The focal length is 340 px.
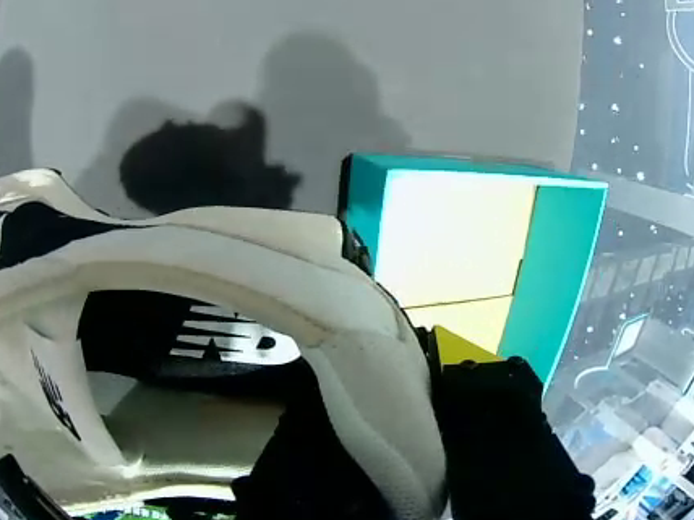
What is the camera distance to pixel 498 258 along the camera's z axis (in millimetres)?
496

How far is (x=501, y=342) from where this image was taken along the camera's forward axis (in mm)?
560

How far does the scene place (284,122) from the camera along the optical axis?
36.9 cm

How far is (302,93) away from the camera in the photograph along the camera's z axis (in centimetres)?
35.8

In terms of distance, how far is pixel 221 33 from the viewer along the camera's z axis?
1.021 ft

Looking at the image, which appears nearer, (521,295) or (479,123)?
(479,123)

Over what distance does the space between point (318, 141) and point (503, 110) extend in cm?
26.1

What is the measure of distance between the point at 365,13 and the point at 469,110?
0.617ft

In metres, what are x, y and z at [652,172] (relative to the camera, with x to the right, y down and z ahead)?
(0.668, -0.170, 0.518)

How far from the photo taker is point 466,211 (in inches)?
17.83

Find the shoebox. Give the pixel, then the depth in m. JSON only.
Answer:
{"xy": [474, 250], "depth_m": 0.480}

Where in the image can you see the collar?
[359, 319]

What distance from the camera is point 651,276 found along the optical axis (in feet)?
2.145

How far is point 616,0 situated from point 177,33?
739mm

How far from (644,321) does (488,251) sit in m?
0.731

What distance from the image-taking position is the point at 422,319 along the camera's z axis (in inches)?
19.99

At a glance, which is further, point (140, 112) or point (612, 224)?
point (612, 224)

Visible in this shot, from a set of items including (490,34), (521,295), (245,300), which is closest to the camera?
(245,300)

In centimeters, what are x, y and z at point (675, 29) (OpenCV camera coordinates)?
(74.4, -51.3, 37.5)
